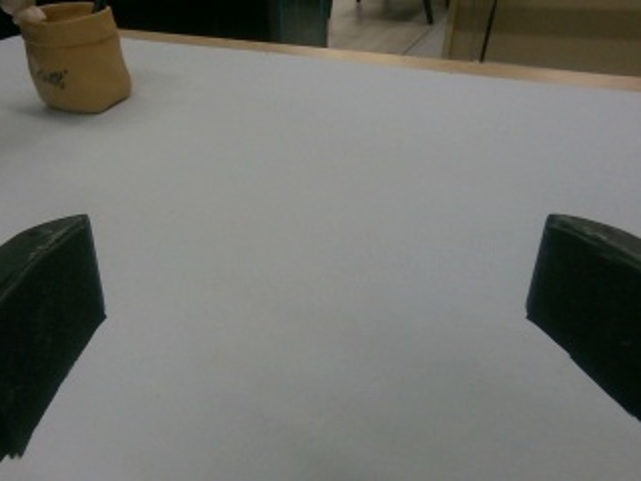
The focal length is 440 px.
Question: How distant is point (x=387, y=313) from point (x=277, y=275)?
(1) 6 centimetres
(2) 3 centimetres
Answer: (1) 6 centimetres

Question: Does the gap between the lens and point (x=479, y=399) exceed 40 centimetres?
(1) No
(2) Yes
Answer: (1) No

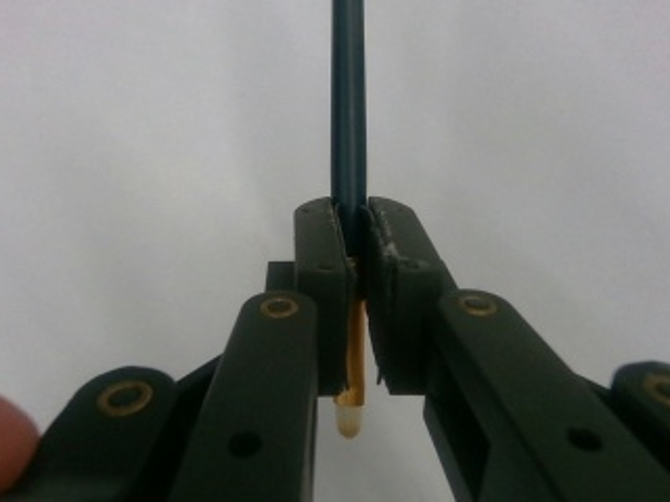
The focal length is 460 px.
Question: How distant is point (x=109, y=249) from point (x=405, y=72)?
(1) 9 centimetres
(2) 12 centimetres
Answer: (2) 12 centimetres

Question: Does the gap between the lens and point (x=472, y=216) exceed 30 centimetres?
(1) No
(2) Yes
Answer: (1) No

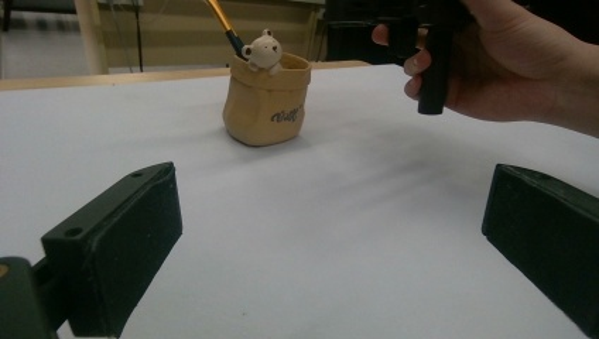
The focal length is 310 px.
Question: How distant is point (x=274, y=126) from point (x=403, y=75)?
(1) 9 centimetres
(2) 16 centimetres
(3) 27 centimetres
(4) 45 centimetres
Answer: (4) 45 centimetres

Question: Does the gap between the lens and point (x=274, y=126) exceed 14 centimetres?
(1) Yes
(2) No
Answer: (1) Yes

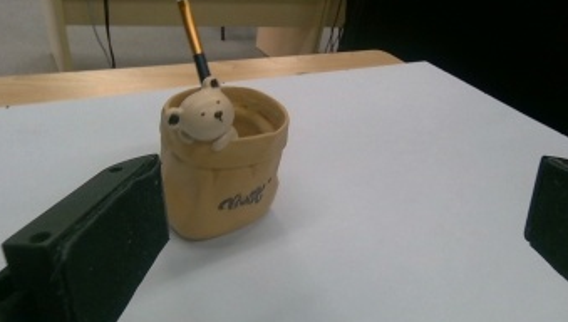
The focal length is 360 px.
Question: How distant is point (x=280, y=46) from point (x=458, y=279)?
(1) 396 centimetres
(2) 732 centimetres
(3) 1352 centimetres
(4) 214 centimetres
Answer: (4) 214 centimetres

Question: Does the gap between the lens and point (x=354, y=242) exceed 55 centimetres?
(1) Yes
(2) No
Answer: (2) No

